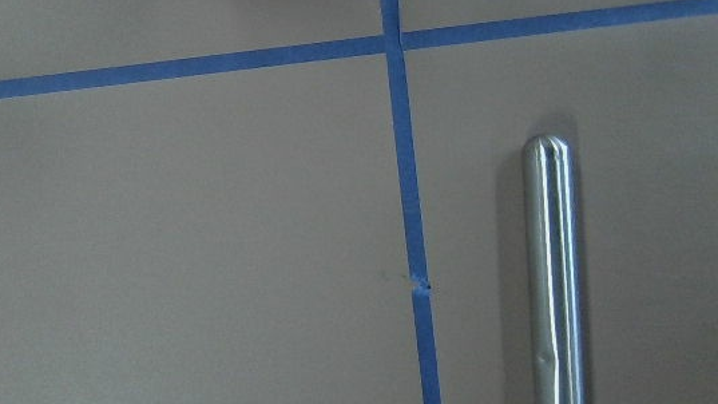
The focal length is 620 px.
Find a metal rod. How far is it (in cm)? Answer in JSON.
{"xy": [547, 161], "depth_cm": 32.7}
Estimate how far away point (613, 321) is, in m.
0.346
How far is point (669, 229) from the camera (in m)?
0.342
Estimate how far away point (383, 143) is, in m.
0.343
